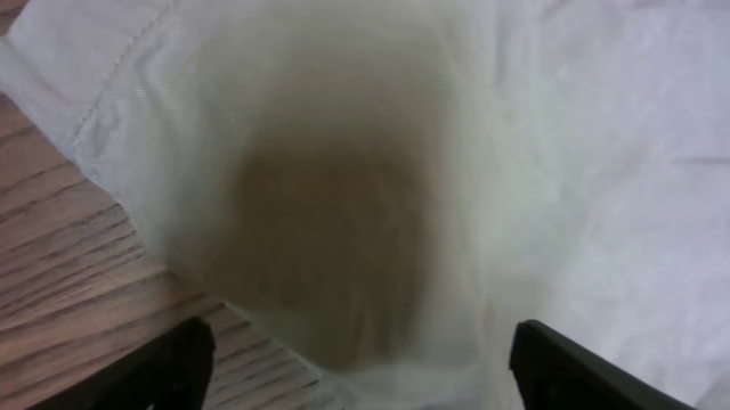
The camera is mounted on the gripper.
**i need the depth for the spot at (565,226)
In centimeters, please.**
The camera is 13.5 cm from the spot at (565,226).

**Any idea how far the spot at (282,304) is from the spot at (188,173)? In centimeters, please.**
Somewhere around 5.3 cm.

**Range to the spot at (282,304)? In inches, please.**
About 5.0 in.

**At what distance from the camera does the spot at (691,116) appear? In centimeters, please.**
That's 13.6 cm.

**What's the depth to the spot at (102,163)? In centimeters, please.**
I'd estimate 11.1 cm.

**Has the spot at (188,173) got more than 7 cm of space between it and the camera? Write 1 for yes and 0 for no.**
1

